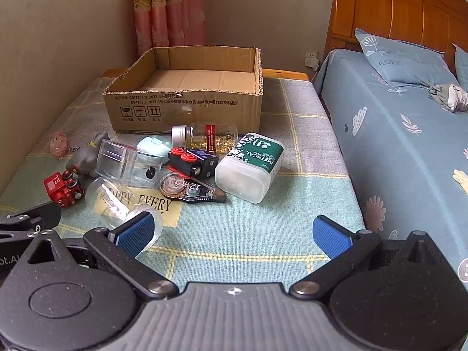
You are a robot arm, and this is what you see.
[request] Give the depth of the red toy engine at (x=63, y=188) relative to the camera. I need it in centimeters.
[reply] 26.9 centimeters
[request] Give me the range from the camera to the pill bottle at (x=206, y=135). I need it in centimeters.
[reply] 33.5 centimeters
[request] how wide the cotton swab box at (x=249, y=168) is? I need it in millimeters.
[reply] 64 millimeters
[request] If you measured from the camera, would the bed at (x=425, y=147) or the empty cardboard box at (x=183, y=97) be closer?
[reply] The empty cardboard box
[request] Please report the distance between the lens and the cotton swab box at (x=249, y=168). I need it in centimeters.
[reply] 28.4 centimeters
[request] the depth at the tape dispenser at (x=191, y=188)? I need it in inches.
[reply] 11.8 inches
